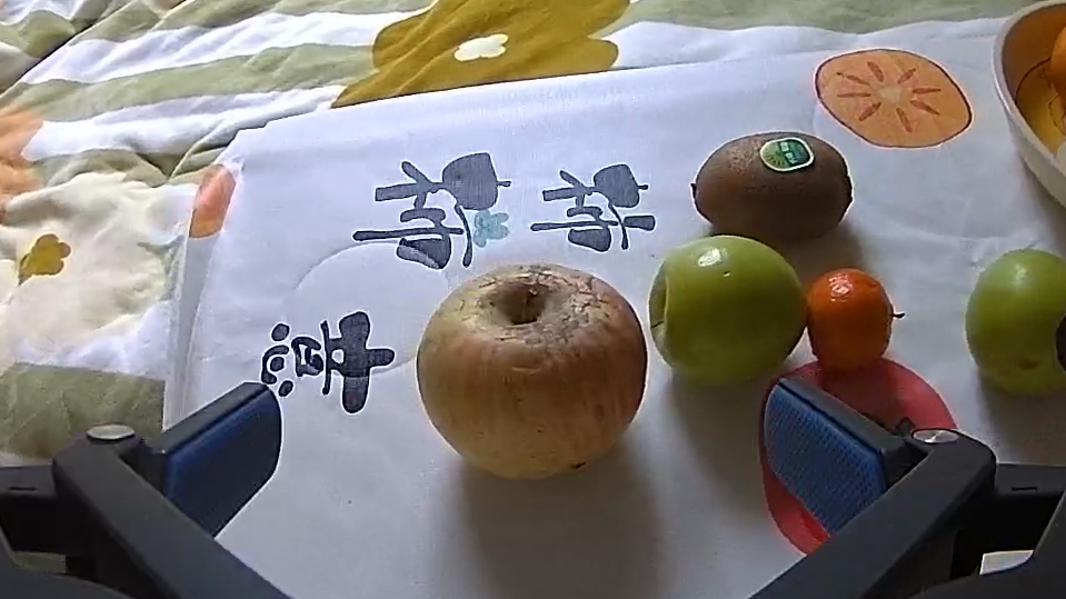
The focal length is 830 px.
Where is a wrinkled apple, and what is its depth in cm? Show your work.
Pixel: (533, 370)
Edge pixels: (416, 372), (647, 372)
Size in the image = 647 - 416 = 231 px
Real size ~ 7.1 cm
Depth = focal length * real size / size in the image = 830 * 7.1 / 231 = 25.5 cm
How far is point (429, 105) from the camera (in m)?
0.428
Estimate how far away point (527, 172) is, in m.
0.382
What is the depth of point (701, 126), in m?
0.394
